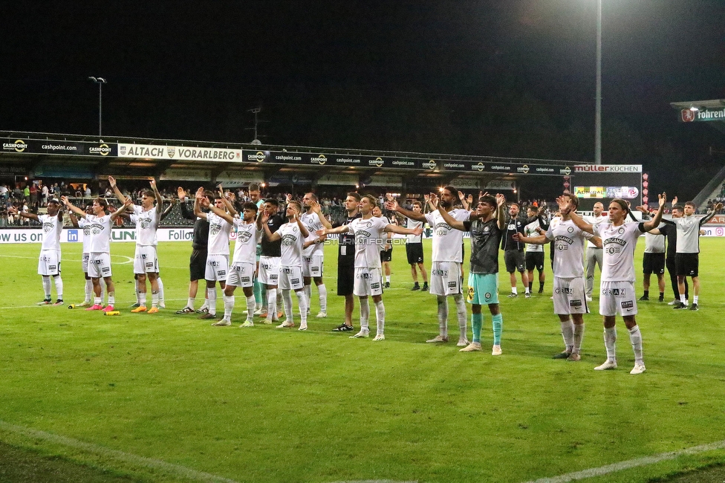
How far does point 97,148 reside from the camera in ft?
154

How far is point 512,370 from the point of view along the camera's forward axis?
9.38 metres

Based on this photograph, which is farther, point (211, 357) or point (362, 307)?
point (362, 307)

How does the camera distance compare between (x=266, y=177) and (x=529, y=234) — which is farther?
(x=266, y=177)

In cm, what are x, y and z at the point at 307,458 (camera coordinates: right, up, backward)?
(-43, -173, -584)

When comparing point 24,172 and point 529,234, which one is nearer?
point 529,234

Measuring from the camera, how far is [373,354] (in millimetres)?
10477

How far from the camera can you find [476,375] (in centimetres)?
906

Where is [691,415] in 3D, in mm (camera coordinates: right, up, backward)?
(3227, -1703, -7203)

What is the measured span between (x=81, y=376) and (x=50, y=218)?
28.5 ft

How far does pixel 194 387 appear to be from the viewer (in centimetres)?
834

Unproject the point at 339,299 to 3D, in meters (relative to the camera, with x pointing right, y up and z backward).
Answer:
(-0.56, -1.41, -17.69)

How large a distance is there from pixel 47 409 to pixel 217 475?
9.10 feet

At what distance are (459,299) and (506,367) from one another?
1.71 meters

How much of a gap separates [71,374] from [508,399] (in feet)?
17.4

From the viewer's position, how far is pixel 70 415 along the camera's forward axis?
7.11 metres

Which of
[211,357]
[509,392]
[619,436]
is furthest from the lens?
[211,357]

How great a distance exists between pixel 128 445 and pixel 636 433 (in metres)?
4.44

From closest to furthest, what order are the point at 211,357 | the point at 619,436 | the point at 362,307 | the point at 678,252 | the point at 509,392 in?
1. the point at 619,436
2. the point at 509,392
3. the point at 211,357
4. the point at 362,307
5. the point at 678,252

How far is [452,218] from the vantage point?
35.4ft

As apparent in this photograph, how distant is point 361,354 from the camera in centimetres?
1045

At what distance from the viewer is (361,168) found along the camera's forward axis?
2381 inches

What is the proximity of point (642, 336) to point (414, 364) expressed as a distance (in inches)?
187
